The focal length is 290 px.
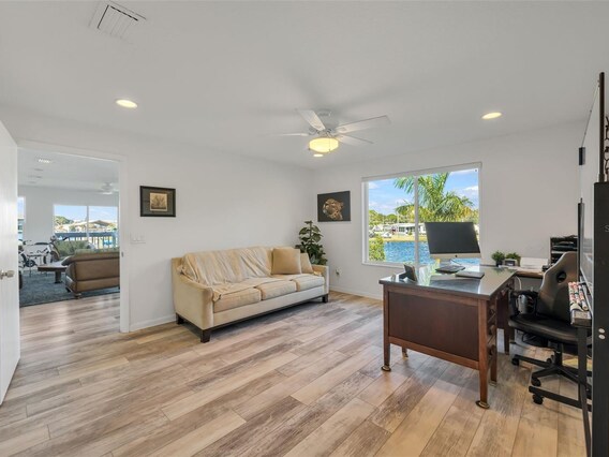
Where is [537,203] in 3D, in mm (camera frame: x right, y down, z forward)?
(2819, -306, 3533)

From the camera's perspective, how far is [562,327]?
220 centimetres

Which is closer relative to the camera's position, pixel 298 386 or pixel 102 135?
pixel 298 386

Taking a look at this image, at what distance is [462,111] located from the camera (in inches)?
115

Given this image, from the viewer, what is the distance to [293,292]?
13.8 feet

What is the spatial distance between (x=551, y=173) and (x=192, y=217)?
181 inches

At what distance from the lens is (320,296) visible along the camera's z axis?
15.5 ft

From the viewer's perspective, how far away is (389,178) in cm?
485

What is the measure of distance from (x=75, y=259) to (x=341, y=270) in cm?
485

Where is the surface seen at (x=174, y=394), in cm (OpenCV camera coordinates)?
(-101, 128, 221)

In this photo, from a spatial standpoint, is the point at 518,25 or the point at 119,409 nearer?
the point at 518,25

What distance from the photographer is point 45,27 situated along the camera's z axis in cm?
167

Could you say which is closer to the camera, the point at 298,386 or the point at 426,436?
the point at 426,436

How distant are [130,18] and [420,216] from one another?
4.21m

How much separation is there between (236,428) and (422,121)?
333 cm

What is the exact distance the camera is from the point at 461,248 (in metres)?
2.97

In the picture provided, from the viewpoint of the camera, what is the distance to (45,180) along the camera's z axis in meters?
7.55

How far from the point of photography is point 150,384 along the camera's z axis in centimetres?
234

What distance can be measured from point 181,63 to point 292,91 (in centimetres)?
88

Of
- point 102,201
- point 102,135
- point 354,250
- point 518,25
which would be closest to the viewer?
point 518,25

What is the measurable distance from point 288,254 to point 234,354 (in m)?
2.16

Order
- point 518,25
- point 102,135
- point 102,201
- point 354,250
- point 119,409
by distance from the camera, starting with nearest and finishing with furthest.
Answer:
point 518,25, point 119,409, point 102,135, point 354,250, point 102,201

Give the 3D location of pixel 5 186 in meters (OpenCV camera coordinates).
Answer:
(-2.44, -0.35, 2.32)
